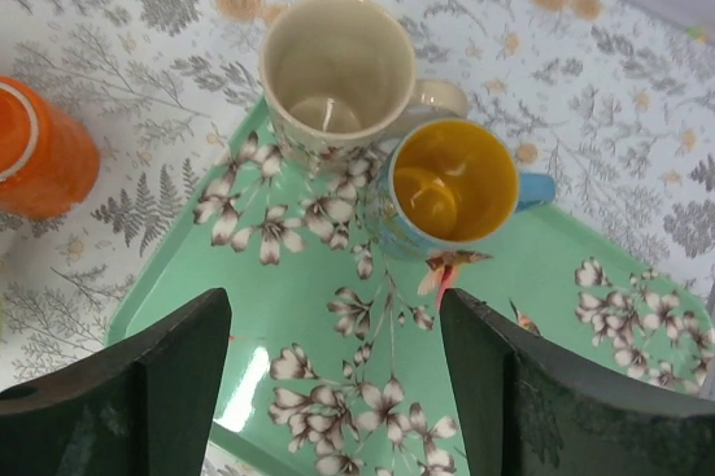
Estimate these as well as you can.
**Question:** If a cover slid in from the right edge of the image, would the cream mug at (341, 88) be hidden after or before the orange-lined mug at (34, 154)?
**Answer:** Before.

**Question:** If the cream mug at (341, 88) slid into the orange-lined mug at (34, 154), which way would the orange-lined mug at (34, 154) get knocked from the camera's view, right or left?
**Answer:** Left.

